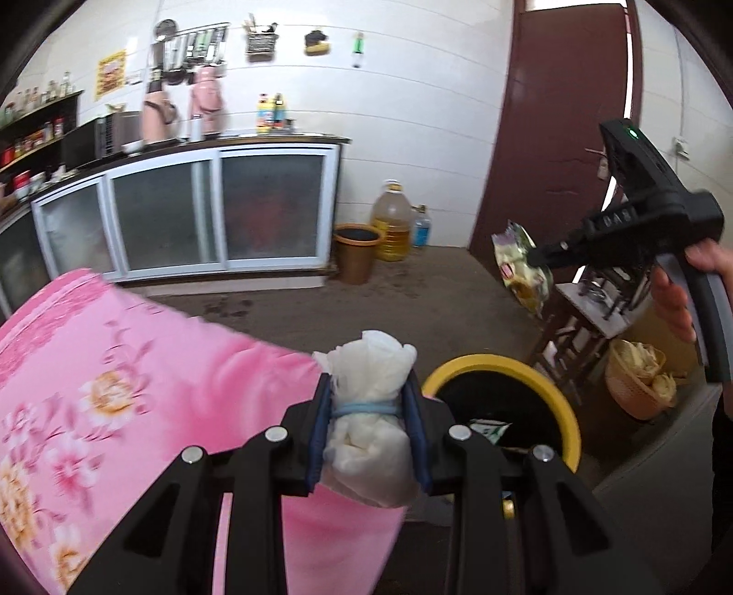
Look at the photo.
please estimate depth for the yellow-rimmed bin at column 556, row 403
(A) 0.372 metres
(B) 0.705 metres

A

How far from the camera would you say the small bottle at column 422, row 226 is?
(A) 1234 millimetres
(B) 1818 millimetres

B

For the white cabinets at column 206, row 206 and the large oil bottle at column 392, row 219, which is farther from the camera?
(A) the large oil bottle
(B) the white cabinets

A

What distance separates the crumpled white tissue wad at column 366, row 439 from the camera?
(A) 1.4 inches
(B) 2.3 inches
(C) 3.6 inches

C

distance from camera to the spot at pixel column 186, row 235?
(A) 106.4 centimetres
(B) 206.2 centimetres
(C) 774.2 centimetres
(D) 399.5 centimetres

A

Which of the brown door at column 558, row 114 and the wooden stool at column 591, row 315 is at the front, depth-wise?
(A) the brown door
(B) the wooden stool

B

